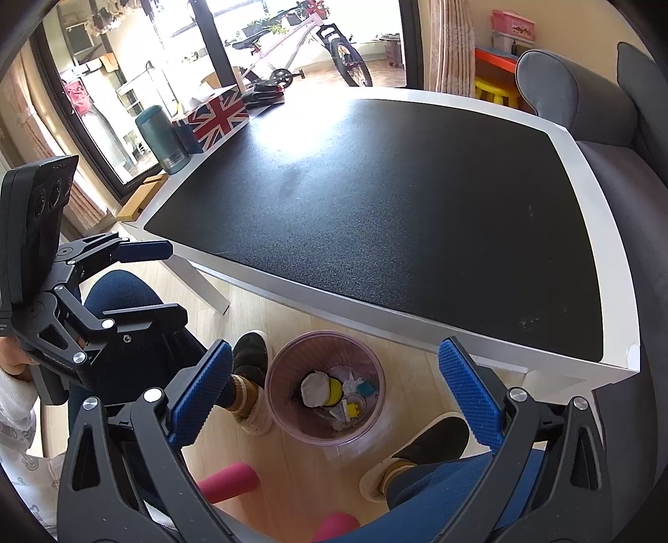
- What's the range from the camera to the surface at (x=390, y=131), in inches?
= 14.1
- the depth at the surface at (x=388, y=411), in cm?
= 53.7
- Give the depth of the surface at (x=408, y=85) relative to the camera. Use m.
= 1.233
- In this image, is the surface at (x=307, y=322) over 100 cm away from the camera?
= no
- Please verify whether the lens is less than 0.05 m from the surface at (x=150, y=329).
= no
